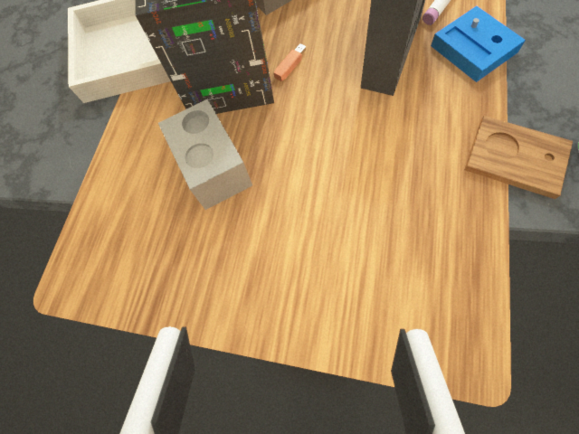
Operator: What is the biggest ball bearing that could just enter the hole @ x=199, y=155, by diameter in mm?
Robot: 26
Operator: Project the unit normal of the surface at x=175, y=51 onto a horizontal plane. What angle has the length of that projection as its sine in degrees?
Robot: 90
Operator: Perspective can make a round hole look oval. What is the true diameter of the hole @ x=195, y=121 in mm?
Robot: 26
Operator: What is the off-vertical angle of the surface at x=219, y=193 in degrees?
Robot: 0
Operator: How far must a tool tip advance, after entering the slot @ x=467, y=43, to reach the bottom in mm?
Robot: 3
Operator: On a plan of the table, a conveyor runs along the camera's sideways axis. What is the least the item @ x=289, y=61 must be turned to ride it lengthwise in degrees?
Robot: 55
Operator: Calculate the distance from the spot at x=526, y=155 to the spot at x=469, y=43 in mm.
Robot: 139
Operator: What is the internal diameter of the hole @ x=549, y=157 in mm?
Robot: 9
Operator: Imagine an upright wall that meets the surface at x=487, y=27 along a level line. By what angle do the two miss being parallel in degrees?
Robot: 90
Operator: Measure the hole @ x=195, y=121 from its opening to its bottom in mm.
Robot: 9
